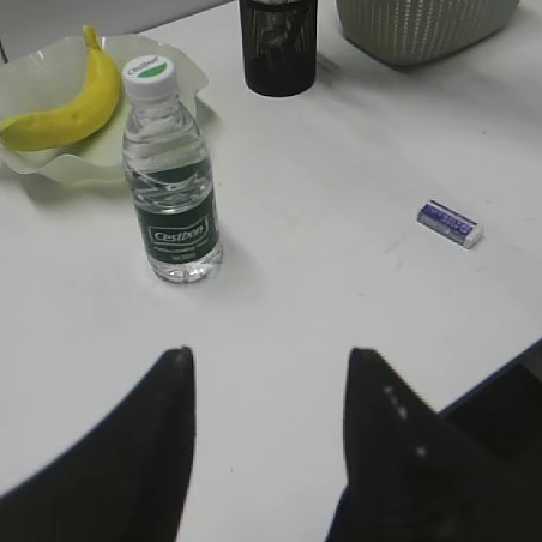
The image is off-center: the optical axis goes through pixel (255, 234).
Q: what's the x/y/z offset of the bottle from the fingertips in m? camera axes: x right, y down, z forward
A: [-0.059, -0.081, 0.250]
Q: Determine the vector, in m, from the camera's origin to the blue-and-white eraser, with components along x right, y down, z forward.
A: [0.145, -0.012, 0.476]
